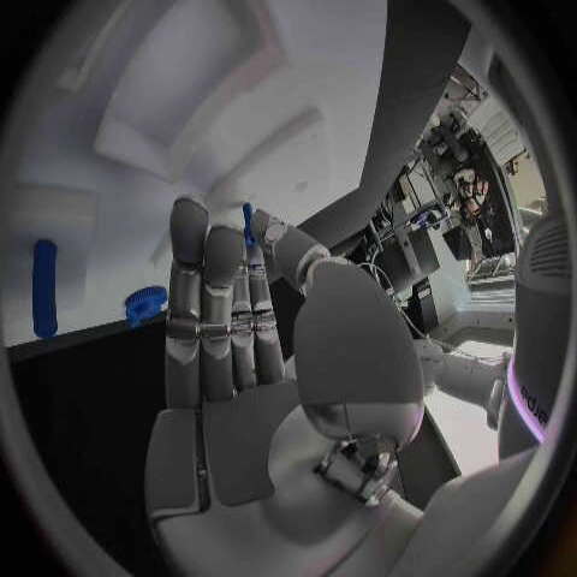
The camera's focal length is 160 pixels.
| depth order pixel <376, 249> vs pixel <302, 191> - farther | pixel <376, 249> |
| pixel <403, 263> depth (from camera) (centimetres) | 105.6 |
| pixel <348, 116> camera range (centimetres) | 8.6 |
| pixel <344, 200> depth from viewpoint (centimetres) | 24.8 |
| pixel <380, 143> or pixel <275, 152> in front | pixel <275, 152> |
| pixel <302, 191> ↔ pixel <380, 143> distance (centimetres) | 10.4 |
